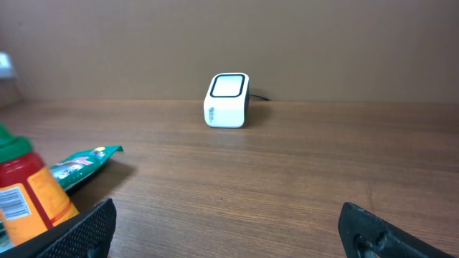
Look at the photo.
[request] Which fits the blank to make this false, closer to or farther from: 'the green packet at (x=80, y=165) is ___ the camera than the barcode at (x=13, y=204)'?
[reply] Closer to
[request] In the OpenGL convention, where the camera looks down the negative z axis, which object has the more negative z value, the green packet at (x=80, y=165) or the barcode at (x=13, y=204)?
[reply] The green packet
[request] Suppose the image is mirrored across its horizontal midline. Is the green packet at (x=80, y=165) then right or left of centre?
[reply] Left
